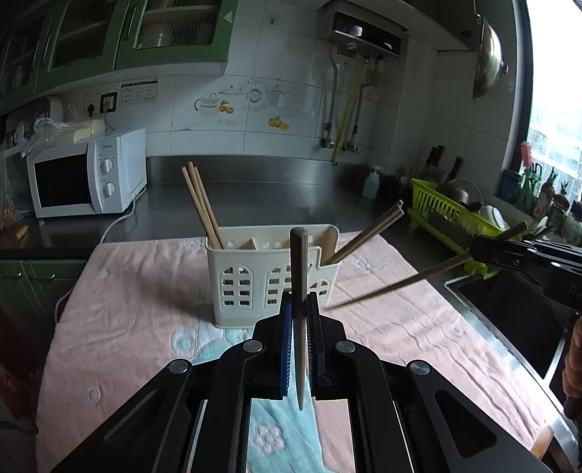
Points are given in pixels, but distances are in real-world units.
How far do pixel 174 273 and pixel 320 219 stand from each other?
498mm

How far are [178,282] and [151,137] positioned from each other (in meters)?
0.772

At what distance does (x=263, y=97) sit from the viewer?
0.917m

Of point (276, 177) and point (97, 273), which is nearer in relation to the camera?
point (97, 273)

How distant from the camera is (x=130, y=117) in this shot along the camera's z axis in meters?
0.764

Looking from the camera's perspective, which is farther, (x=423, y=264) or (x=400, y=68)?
(x=400, y=68)

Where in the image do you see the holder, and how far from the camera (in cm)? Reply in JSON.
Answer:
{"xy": [273, 276], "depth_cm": 31.6}

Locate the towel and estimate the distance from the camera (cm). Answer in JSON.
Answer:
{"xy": [134, 321], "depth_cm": 31.1}

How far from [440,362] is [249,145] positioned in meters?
1.032

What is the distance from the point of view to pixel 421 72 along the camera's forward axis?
85.9cm

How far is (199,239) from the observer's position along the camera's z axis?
0.562 meters

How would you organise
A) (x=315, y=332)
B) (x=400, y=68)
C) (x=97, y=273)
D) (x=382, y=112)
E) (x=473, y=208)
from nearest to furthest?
(x=315, y=332)
(x=97, y=273)
(x=473, y=208)
(x=400, y=68)
(x=382, y=112)

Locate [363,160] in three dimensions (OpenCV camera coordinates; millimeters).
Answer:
(384, -406, 1199)

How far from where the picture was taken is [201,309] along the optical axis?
369 millimetres

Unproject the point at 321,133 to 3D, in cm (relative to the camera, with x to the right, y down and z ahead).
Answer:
(14.5, -49.4, 107.6)

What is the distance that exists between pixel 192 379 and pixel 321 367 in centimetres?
4.3

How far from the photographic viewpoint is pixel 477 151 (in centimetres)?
77.4

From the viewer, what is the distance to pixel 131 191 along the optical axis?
0.683 metres

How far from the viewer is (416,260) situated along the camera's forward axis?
627 mm
